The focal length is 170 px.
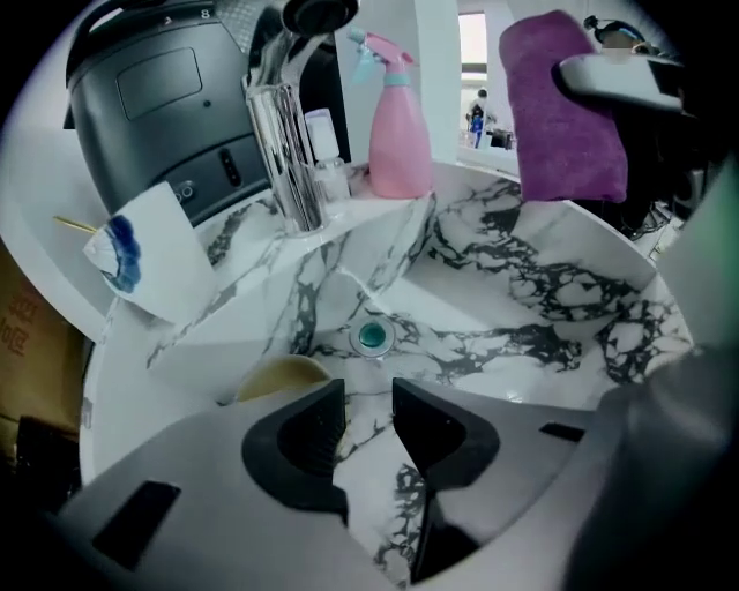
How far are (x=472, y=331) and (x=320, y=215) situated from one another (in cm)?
23.5

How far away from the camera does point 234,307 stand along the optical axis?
117mm

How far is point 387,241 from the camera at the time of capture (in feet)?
0.704

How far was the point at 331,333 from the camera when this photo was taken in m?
0.235

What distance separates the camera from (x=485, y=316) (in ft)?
0.737

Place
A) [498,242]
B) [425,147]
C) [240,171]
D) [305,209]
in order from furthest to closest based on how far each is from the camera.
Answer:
[240,171]
[498,242]
[425,147]
[305,209]

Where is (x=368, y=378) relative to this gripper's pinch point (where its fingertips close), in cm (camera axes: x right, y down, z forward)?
(-0.6, 4.4, 8.5)

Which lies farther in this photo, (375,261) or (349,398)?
(375,261)

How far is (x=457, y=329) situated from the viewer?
219 mm

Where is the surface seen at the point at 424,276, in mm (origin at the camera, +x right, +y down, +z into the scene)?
(98, -34, 292)

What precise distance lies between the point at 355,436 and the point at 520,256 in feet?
1.003

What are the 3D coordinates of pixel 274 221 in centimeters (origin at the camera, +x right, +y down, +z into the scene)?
(-10.5, -8.4, 17.4)

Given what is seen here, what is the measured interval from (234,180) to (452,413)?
49.7 centimetres

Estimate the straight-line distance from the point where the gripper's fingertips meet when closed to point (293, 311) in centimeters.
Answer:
10.6

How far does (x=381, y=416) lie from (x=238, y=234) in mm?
245

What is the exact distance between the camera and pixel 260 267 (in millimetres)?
136

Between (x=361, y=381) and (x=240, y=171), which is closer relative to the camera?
(x=361, y=381)

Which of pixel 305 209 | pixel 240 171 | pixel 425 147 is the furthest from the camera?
pixel 240 171

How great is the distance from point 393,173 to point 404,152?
0.094ft

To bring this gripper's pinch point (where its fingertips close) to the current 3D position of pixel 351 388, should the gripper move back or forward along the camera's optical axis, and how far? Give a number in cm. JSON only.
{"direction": "forward", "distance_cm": 7.9}

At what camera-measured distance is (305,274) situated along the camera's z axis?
154mm

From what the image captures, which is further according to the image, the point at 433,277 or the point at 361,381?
the point at 433,277

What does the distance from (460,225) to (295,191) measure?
0.233 m

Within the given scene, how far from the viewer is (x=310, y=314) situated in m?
0.187

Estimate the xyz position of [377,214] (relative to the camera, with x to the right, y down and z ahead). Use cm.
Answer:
(1.0, -9.0, 18.0)

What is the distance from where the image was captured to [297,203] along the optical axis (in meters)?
0.147

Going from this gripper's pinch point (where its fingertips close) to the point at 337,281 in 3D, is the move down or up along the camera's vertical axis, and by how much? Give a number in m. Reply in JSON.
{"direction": "up", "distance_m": 0.070}
